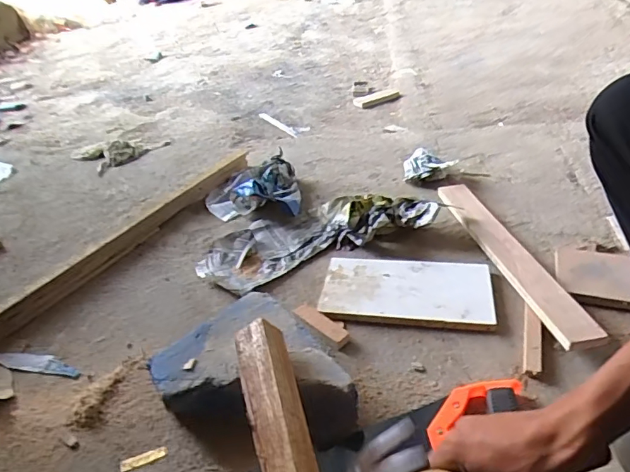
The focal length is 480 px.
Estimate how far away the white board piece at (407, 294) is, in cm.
78.9
